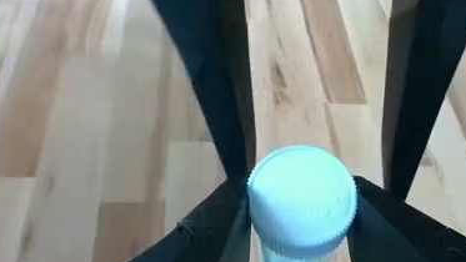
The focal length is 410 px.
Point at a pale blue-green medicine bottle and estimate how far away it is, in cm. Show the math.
Pixel: (300, 225)
Opposite edges: (255, 230), (357, 210)
Span in pixels = √((357 − 255)² + (230 − 210)²) = 104 px
Physical span ≈ 2.4 cm
Distance = focal length × physical span ÷ span in pixels = 410 × 2.4 ÷ 104 = 9.5 cm
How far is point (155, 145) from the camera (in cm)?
30.5
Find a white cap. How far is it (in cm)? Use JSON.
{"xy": [265, 208], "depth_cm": 9.3}
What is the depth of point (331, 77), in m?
0.379
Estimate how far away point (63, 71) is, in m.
0.325
